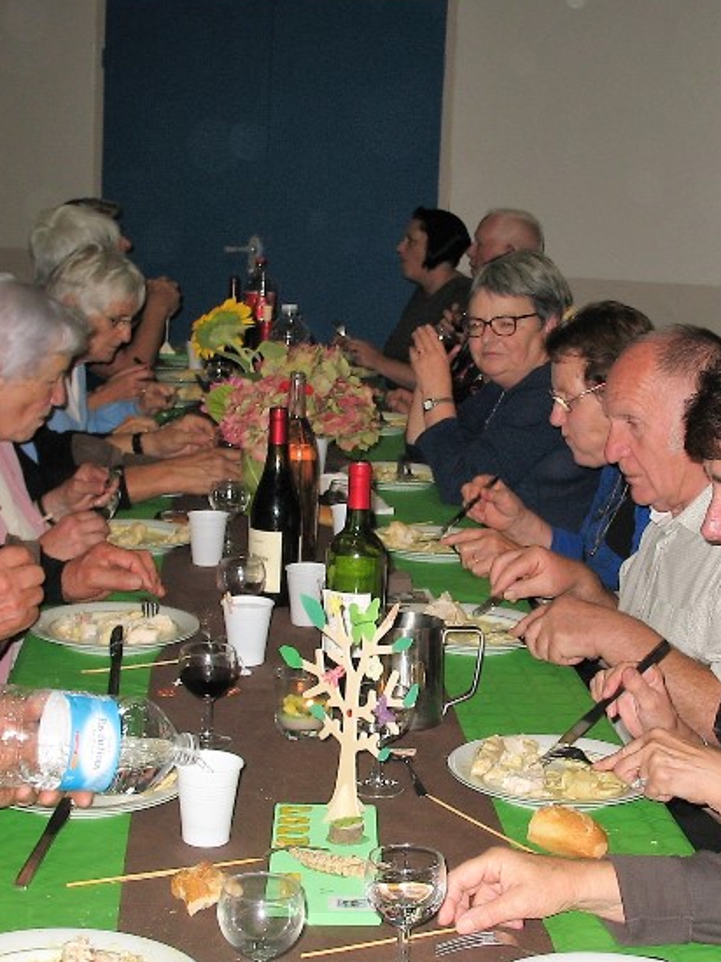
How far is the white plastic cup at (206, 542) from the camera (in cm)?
364.5
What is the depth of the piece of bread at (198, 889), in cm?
171.9
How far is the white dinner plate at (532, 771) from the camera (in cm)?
217.8
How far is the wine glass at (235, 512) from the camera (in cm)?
414.5
